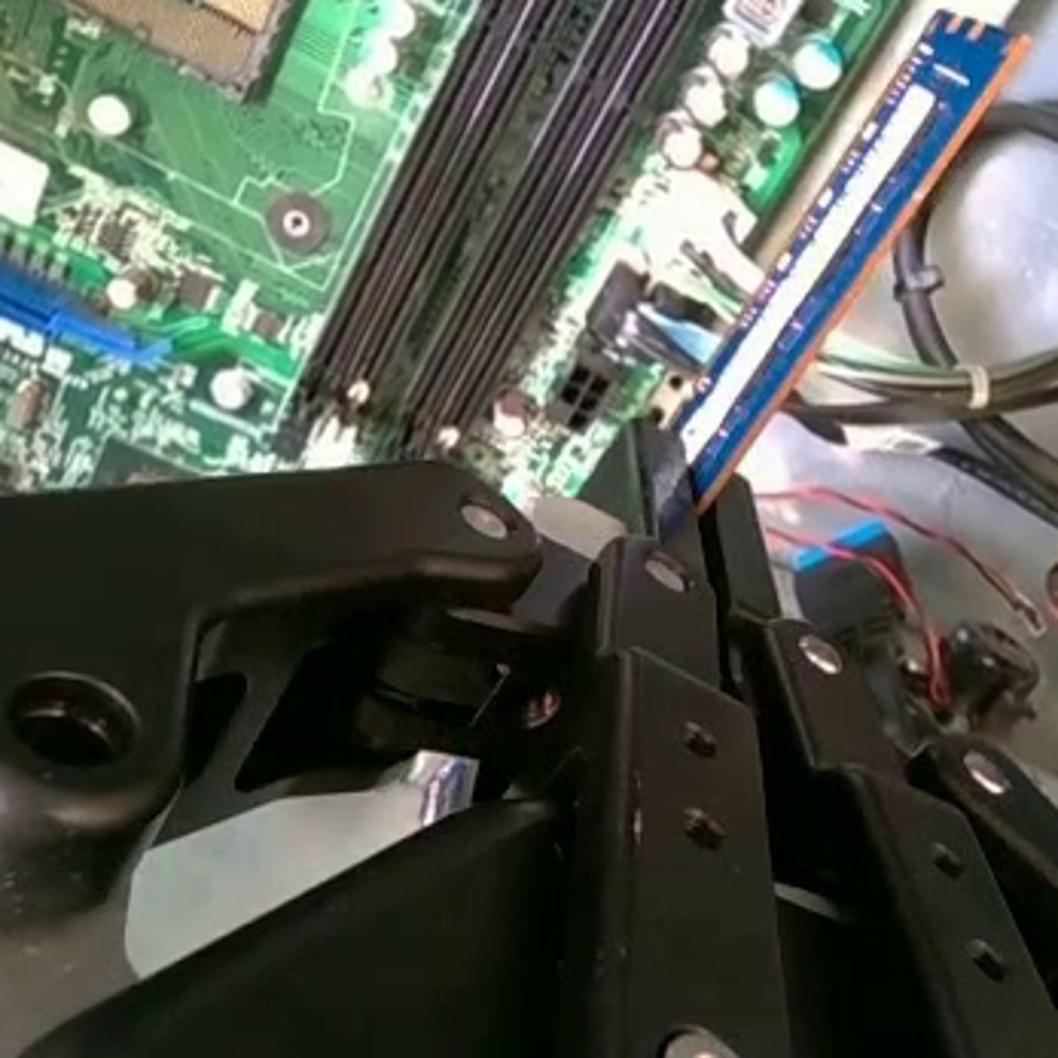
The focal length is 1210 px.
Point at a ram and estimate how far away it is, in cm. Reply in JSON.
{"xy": [849, 242], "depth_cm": 14.6}
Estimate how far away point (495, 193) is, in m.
0.235
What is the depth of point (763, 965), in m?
0.073
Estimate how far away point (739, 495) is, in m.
0.153
